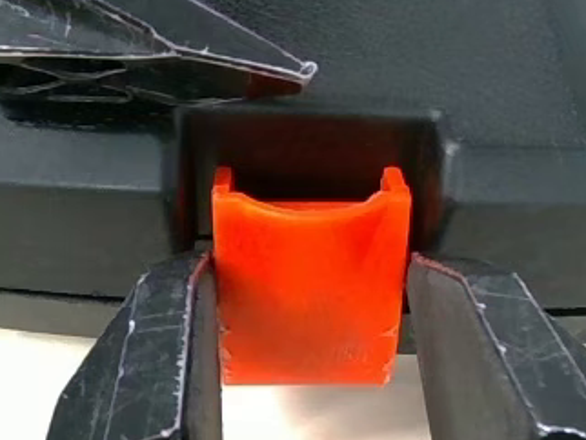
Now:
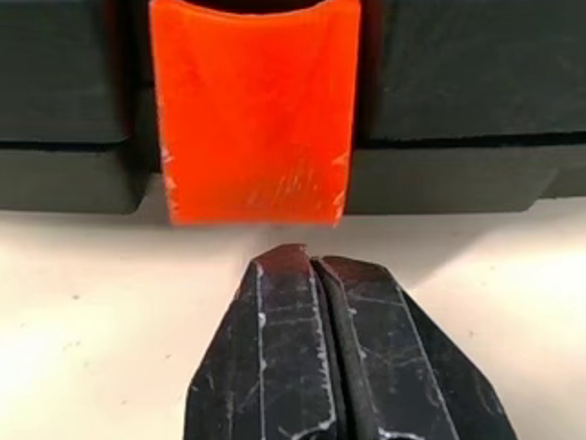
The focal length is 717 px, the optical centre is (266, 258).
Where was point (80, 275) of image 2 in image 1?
hidden
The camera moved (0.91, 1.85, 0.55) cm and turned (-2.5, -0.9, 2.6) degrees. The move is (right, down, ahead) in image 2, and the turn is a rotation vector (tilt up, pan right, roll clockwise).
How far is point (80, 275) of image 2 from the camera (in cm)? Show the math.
In image 1: hidden, so can't triangulate
Depth by eye: about 13.3 cm
